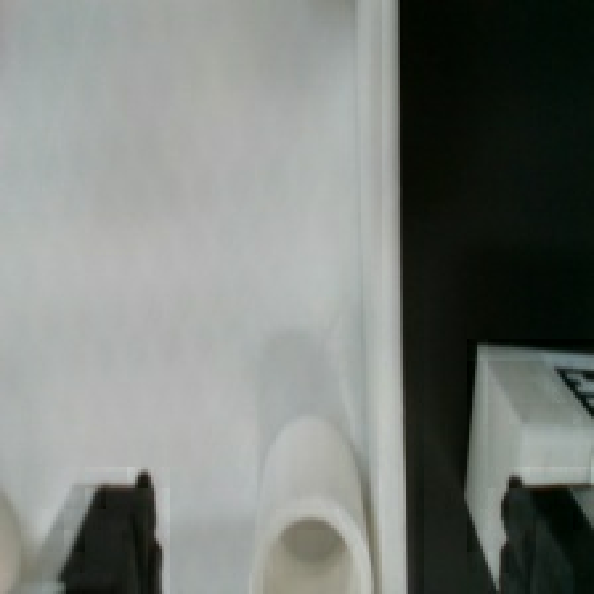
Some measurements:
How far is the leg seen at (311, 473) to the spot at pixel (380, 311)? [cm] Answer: 3.5 centimetres
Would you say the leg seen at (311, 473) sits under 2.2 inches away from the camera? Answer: No
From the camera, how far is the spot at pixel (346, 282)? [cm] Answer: 12.7 centimetres
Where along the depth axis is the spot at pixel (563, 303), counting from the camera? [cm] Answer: 12.7 centimetres
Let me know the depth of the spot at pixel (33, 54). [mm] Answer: 117 millimetres
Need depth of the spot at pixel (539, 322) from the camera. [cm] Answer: 12.8 centimetres
